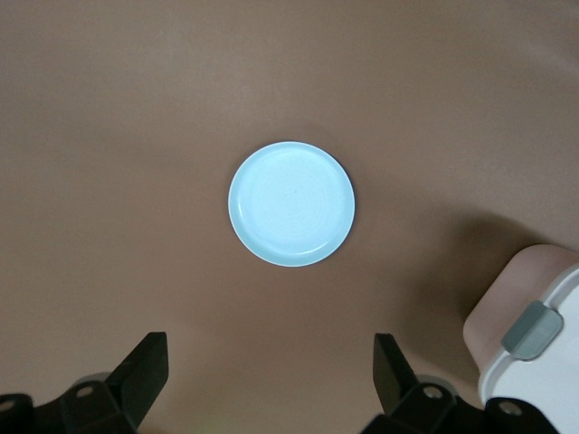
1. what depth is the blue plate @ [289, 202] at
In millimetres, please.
About 528 millimetres.
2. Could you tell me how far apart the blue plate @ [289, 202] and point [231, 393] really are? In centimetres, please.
Around 36.6 centimetres, point to point.
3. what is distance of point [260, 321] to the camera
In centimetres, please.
About 58.4 centimetres.
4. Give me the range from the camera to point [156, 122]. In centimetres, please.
The depth is 52.7 centimetres.
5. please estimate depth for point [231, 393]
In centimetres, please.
Its depth is about 62.3 centimetres.
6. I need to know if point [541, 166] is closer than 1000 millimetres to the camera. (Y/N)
Y
